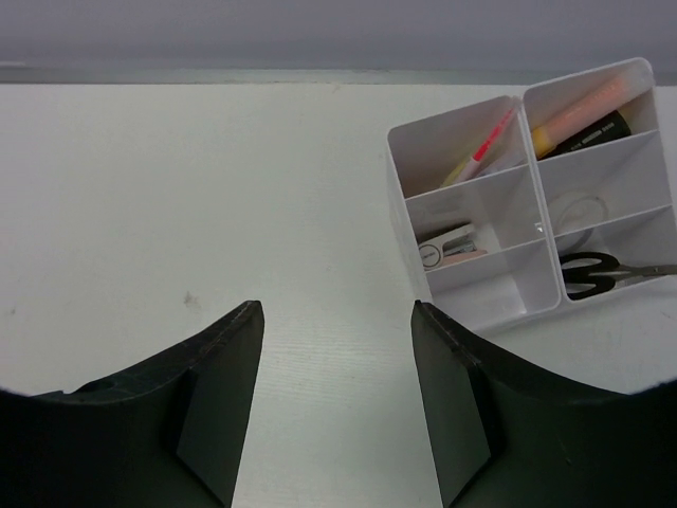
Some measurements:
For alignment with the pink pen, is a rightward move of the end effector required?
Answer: Yes.
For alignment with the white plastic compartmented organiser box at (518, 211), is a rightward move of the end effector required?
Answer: Yes.
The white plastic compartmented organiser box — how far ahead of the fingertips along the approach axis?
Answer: 16.0 centimeters.
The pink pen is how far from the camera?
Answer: 32.4 centimeters.
